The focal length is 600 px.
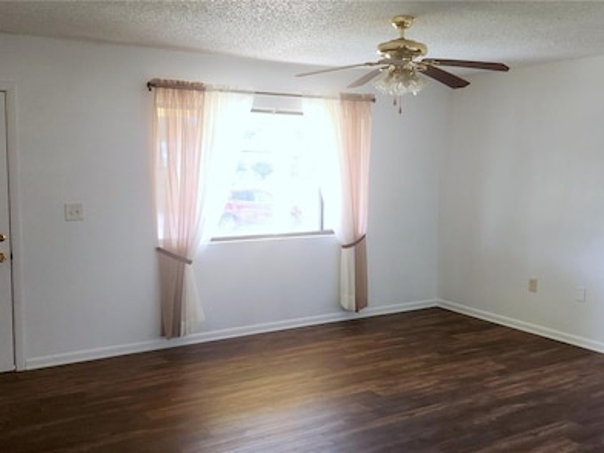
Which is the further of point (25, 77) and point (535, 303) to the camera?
point (535, 303)

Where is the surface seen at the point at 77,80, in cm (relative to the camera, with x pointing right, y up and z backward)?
(-157, 103, -431)

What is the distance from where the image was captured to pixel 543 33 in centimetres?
369

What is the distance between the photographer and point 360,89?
540 cm

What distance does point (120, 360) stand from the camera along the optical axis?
14.8 ft

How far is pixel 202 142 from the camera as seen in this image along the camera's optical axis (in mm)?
4686

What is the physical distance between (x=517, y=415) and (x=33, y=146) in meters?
3.57

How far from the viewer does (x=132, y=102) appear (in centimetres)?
450

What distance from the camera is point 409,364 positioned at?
170 inches

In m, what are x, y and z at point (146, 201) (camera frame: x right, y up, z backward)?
(-1.17, 0.19, -4.63)

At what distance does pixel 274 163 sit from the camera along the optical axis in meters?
5.21

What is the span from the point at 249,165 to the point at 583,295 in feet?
9.66

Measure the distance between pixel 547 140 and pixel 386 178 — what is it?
150 centimetres

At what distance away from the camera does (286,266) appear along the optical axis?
5.29 meters

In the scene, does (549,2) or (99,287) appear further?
(99,287)

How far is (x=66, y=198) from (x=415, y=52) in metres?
2.64

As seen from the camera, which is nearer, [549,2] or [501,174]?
[549,2]

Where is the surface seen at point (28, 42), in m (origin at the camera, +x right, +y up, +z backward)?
(-1.83, 1.24, -4.13)

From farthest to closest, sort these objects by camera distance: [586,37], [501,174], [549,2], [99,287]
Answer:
[501,174], [99,287], [586,37], [549,2]

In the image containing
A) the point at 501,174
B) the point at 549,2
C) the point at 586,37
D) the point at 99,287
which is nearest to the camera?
the point at 549,2

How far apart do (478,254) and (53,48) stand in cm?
398

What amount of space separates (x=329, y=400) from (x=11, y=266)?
7.69ft

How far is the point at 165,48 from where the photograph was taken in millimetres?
4512
